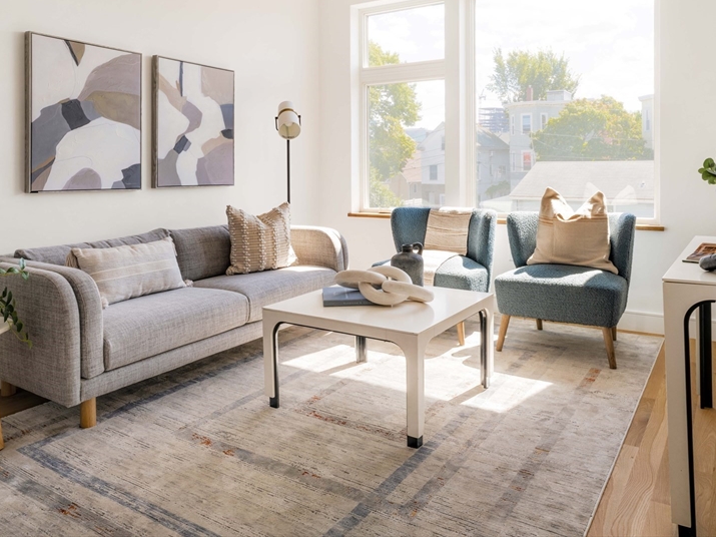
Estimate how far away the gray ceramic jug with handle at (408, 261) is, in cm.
306.8
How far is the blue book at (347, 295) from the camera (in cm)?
274.6
